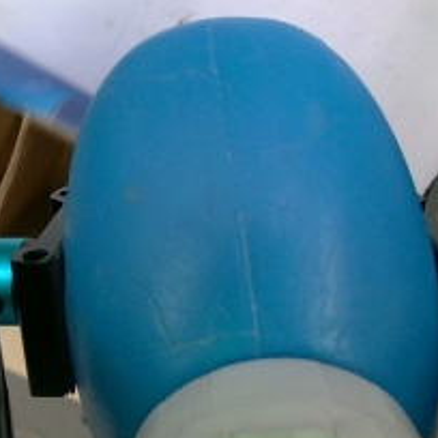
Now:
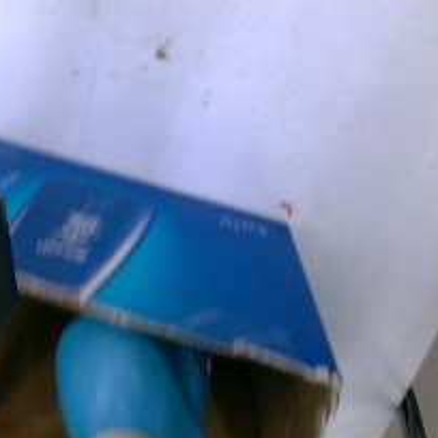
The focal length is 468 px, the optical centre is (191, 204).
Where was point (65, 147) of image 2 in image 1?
[93, 68]
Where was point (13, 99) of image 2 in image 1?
[62, 18]
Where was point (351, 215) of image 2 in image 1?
hidden
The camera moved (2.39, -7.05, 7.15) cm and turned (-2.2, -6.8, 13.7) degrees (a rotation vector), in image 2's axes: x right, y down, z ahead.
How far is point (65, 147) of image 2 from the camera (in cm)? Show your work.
Match in image 1: (93, 68)
Lens distortion: small
Without the rotation = (93, 68) rotated by (2.2, 6.8, -13.7) degrees = (118, 72)
Shift in y = 72 - 147 = -75 px
Pixels from centre = 72 - 204 = -132 px
Depth = (focal length · move down - pixels from centre · move ahead) / shift = (468 · (-7.05) - (-132) · 7.15) / (-75) = (-3299.4 - (-943.8)) / (-75) = -2355.6 / (-75) = 31.4 cm
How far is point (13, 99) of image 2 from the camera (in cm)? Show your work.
Match in image 1: (62, 18)
Lens distortion: small
Without the rotation = (62, 18) rotated by (2.2, 6.8, -13.7) degrees = (77, 32)
Shift in y = 32 - 99 = -67 px
Pixels from centre = 32 - 204 = -172 px
Depth = (focal length · move down - pixels from centre · move ahead) / shift = (468 · (-7.05) - (-172) · 7.15) / (-67) = (-3299.4 - (-1229.8)) / (-67) = -2069.6 / (-67) = 30.9 cm
